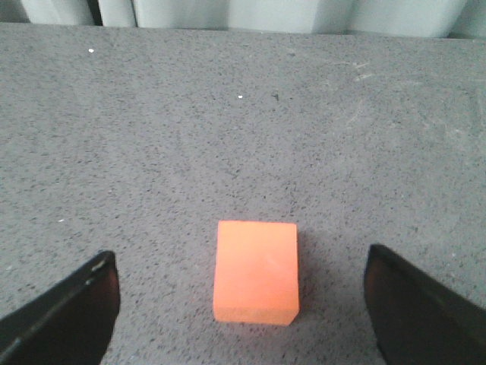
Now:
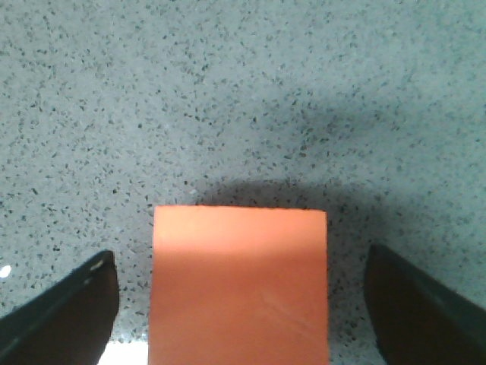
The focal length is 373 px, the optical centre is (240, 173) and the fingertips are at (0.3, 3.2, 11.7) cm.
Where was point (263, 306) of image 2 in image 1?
[267, 264]
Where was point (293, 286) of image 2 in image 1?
[281, 256]
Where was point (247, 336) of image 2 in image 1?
[260, 277]
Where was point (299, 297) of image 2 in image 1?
[284, 261]
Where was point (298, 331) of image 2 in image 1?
[283, 276]
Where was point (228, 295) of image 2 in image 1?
[251, 259]
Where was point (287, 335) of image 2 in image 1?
[278, 277]
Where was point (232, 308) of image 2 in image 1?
[253, 265]
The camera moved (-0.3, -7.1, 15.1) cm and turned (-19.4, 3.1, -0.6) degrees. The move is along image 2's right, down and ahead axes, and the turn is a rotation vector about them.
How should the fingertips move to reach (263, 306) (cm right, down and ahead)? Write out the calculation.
In image 1: (267, 264)
Lens distortion: small
With the camera's turn undone = (267, 264) rotated by (19.4, -3.1, 0.6) degrees = (246, 136)
Disparity in y = 136 - 306 = -170 px
Pixels from centre = 136 - 173 = -37 px
Depth = (focal length * move down - pixels from centre * move ahead) / disparity = (373 * (-7.1) - (-37) * 15.1) / (-170) = (-2648.3 - (-558.7)) / (-170) = -2089.6 / (-170) = 12.3 cm
Right of the camera = (x - centre x) * depth / focal length = (263 - 240) * 12.3 / 373 = 0.8 cm
Down from the camera = (y - centre y) * depth / focal length = (306 - 173) * 12.3 / 373 = 4.4 cm
Offset = (right, down, depth) - fingertips = (0.8, 4.4, 12.3) - (0.3, 3.2, 11.7) = (0.5, 1.2, 0.6) cm
Would the fingertips close on that exact spot? maybe
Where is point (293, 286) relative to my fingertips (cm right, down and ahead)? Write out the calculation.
In image 1: (281, 256)
Lens distortion: small
With the camera's turn undone = (281, 256) rotated by (19.4, -3.1, 0.6) degrees = (260, 128)
Disparity in y = 128 - 286 = -158 px
Pixels from centre = 128 - 173 = -45 px
Depth = (focal length * move down - pixels from centre * move ahead) / disparity = (373 * (-7.1) - (-45) * 15.1) / (-158) = (-2648.3 - (-679.5)) / (-158) = -1968.8 / (-158) = 12.5 cm
Right of the camera = (x - centre x) * depth / focal length = (293 - 240) * 12.5 / 373 = 1.8 cm
Down from the camera = (y - centre y) * depth / focal length = (286 - 173) * 12.5 / 373 = 3.8 cm
Offset = (right, down, depth) - fingertips = (1.8, 3.8, 12.5) - (0.3, 3.2, 11.7) = (1.5, 0.6, 0.8) cm
Would the fingertips close on that exact spot? maybe
